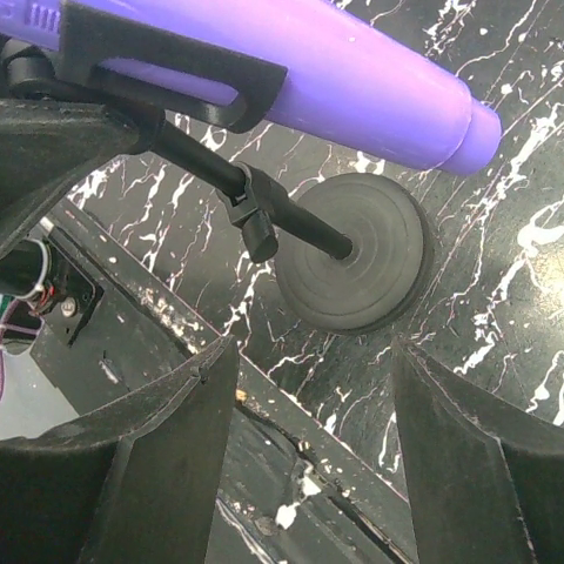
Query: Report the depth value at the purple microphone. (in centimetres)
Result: 13 centimeters
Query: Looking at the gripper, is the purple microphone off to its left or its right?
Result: Right
